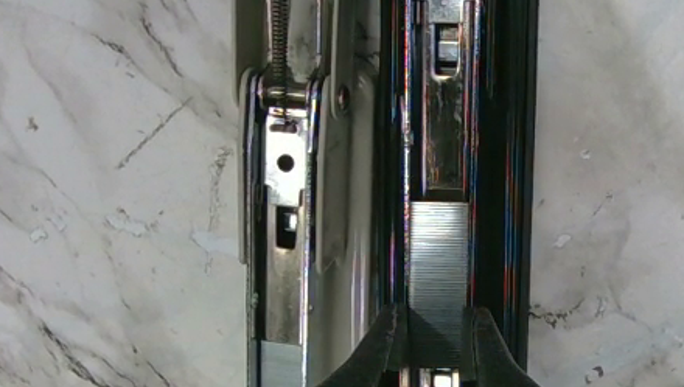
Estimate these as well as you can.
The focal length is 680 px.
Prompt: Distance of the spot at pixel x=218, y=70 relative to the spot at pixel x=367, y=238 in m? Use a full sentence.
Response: The distance from the spot at pixel x=367, y=238 to the spot at pixel x=218, y=70 is 0.06 m.

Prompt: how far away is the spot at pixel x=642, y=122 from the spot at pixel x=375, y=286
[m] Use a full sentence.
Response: As the crow flies, the spot at pixel x=375, y=286 to the spot at pixel x=642, y=122 is 0.08 m.

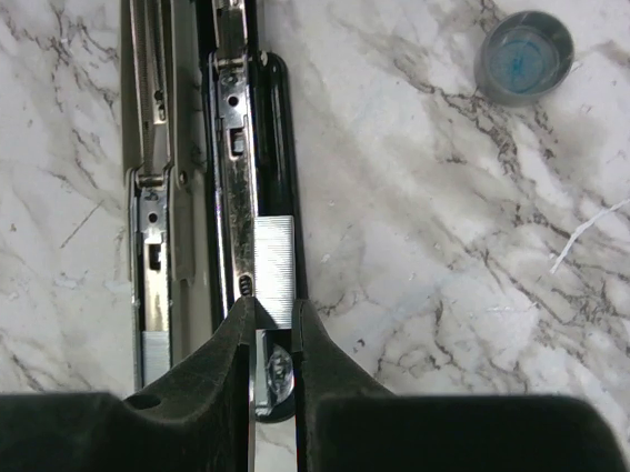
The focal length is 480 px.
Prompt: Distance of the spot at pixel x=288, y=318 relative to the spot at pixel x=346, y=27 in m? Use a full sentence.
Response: The distance from the spot at pixel x=346, y=27 to the spot at pixel x=288, y=318 is 0.13 m.

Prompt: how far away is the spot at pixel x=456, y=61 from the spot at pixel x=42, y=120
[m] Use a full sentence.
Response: As the crow flies, the spot at pixel x=42, y=120 to the spot at pixel x=456, y=61 is 0.19 m.

